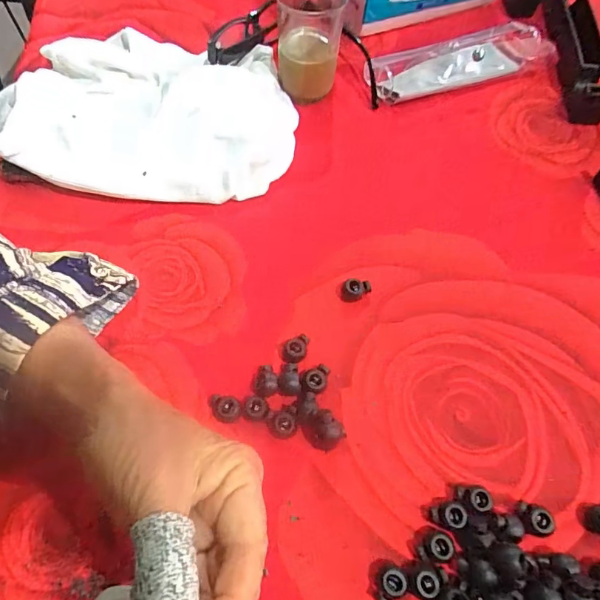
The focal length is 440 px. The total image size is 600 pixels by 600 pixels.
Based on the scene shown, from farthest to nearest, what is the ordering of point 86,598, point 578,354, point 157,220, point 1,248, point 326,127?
point 326,127
point 157,220
point 578,354
point 1,248
point 86,598

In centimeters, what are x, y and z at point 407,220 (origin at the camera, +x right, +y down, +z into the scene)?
(8.1, -6.0, 33.7)

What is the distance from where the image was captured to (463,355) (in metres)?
0.285

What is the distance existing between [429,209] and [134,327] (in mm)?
234

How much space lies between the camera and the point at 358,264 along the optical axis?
0.316 m

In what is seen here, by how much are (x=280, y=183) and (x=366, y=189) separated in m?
0.068

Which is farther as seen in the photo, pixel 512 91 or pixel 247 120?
pixel 512 91

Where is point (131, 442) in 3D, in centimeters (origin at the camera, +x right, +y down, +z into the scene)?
(-7.4, 6.2, 18.5)

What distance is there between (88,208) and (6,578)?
0.795 ft

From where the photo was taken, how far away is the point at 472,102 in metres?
0.387

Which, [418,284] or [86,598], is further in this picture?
[418,284]

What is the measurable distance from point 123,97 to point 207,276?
0.590ft

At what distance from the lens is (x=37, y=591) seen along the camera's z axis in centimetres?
21.3

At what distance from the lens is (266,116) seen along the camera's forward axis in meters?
0.344

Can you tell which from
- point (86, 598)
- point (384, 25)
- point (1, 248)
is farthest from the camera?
point (384, 25)

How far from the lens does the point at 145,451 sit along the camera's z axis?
182mm

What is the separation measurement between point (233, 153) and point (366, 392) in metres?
0.200

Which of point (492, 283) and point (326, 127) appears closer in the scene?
point (492, 283)

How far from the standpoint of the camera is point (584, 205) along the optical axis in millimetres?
349

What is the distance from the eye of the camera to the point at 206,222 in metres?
0.325

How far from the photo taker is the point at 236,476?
0.194 m

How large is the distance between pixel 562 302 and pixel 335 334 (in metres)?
0.156

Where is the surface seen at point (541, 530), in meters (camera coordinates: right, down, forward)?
(0.126, 0.121, 0.234)
